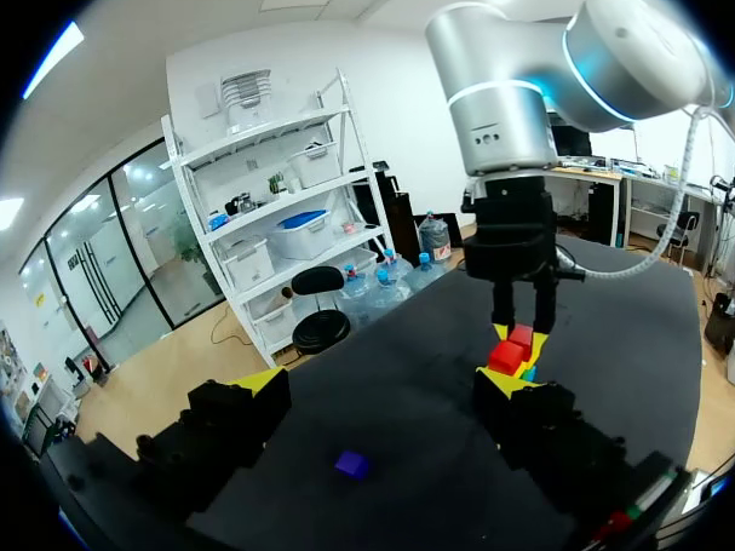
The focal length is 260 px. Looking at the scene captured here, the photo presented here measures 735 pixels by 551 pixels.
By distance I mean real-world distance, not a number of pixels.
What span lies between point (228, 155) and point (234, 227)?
65.6cm

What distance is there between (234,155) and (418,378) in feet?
5.975

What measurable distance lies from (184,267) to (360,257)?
7.241ft

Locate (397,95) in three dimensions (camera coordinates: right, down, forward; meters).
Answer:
(0.259, -1.678, 1.927)

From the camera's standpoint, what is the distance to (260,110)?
1167 millimetres

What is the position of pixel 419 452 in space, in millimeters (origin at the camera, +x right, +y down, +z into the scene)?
(66, 233, 272)

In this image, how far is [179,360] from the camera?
192.5cm

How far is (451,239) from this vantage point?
7.510 ft

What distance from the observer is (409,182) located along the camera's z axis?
2.281 meters

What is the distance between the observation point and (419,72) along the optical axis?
1.913 m

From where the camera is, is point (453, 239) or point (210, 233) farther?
point (453, 239)

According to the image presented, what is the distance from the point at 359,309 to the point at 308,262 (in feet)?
1.388

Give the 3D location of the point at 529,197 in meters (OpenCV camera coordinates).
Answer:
(0.131, -0.064, 0.171)

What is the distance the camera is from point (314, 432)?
337mm

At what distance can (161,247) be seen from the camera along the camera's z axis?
7.307 feet

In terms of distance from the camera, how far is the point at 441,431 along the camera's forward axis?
0.290 meters

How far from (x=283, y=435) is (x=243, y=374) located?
155.3 cm

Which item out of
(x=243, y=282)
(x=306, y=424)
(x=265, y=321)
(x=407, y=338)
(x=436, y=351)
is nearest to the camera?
(x=306, y=424)

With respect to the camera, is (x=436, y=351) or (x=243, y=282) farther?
(x=243, y=282)

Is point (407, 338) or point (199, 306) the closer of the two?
point (407, 338)

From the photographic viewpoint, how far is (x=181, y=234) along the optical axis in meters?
2.309

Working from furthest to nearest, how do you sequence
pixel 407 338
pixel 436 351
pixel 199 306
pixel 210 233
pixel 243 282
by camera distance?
pixel 199 306 → pixel 243 282 → pixel 210 233 → pixel 407 338 → pixel 436 351

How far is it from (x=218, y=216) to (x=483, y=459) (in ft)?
4.856
